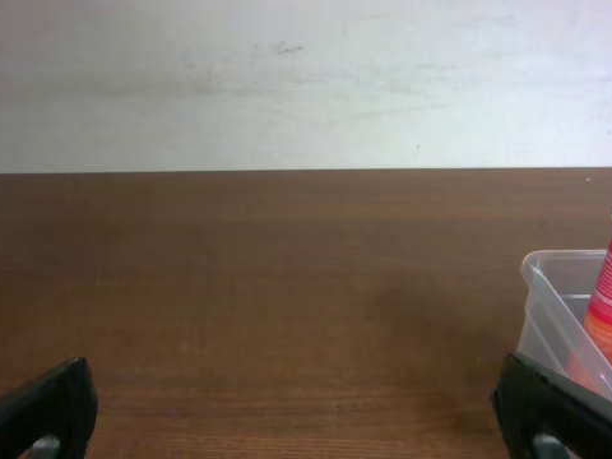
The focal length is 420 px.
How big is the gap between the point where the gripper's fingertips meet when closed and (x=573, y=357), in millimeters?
174

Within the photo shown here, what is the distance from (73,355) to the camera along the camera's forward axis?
1.078ft

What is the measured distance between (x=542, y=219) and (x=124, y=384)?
1.549 ft

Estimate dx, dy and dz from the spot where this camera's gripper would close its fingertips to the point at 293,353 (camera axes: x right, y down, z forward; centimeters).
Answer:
(-0.7, 6.4, 23.1)

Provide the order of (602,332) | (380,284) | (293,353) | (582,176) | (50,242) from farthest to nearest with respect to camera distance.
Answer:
(582,176), (50,242), (380,284), (293,353), (602,332)

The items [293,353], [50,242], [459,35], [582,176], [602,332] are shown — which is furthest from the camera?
[582,176]

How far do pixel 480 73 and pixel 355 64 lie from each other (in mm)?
166

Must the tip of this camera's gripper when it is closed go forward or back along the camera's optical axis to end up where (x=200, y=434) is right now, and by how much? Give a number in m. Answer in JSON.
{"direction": "forward", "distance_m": 0.174}

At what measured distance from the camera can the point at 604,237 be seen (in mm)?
453

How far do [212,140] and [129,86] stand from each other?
13.5cm

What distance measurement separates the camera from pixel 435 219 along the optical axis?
1.634 feet

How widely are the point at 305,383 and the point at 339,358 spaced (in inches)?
1.37

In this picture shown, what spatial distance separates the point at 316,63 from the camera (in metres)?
0.553

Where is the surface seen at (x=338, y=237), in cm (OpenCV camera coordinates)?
(3.6, 0.9, 47.0)

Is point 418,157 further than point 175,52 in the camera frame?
Yes

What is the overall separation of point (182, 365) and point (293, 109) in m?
0.391

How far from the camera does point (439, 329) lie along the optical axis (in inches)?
13.55

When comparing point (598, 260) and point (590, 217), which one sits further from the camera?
point (590, 217)

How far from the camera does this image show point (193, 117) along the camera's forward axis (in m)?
0.596

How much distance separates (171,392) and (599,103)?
63.6 cm

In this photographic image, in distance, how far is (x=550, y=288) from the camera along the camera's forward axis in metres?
0.233

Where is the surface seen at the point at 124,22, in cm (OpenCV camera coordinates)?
(-23.7, -27.1, 53.3)

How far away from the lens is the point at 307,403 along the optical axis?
28.8 centimetres

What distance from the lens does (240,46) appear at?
1.789 ft

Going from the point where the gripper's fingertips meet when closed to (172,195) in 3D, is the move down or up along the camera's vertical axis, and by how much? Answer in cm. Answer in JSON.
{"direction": "up", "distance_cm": 8.1}

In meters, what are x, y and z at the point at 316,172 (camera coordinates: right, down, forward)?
(0.016, -0.085, 0.621)

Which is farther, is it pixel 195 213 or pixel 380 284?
pixel 195 213
